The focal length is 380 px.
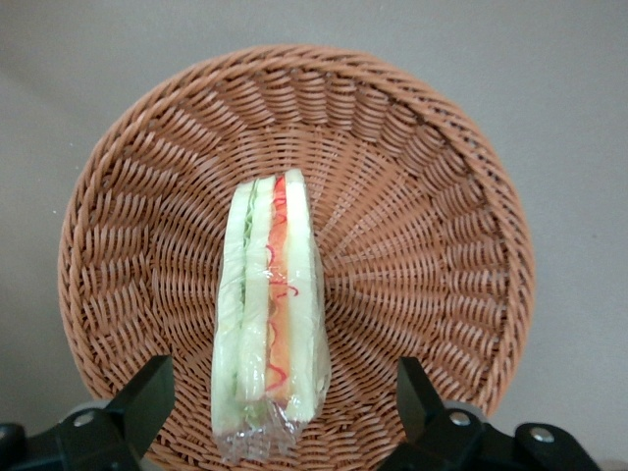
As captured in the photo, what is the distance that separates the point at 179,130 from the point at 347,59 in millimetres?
114

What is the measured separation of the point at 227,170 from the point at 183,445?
19.4 cm

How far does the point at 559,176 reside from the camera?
27.6 cm

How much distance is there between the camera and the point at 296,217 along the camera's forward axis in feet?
0.664

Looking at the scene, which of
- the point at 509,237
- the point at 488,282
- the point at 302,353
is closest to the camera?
the point at 302,353

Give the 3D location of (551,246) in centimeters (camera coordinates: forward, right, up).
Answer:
(28.2, 17.5, -0.5)

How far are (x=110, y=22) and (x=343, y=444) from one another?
0.345 metres

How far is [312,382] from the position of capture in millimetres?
173

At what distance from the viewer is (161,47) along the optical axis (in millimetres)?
273

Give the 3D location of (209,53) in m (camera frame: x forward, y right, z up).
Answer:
(0.273, -0.077, 0.135)

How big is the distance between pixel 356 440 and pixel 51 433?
212 mm

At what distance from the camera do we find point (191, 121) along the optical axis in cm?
24.2

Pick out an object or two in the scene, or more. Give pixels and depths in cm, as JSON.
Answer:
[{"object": "basket", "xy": [432, 167], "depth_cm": 24.6}, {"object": "sandwich", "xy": [272, 314], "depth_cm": 17.8}]

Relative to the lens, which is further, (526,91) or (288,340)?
(526,91)

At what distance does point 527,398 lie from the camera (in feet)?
0.970

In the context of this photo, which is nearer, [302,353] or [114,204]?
[302,353]

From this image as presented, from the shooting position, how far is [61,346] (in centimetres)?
30.2

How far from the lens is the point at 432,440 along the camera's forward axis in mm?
95
